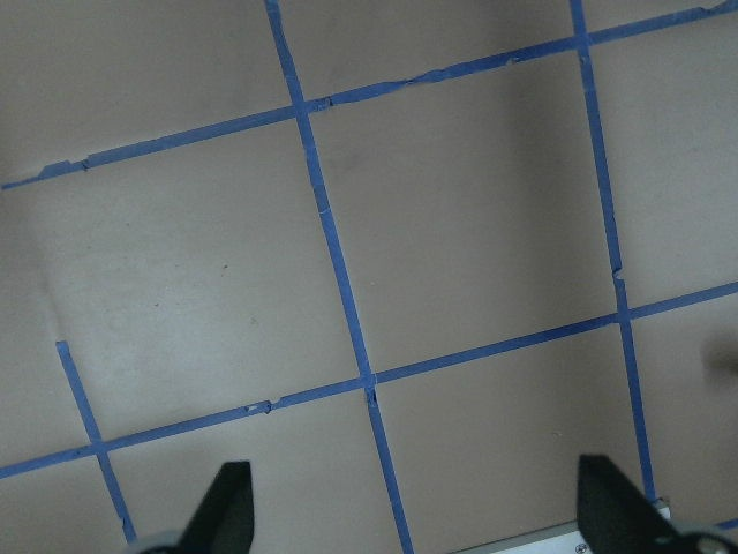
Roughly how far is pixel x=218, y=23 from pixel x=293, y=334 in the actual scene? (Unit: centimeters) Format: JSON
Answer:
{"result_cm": 26.0}
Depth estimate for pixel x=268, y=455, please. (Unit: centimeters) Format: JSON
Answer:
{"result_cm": 49.0}
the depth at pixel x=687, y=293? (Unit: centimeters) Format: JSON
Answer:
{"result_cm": 48.5}
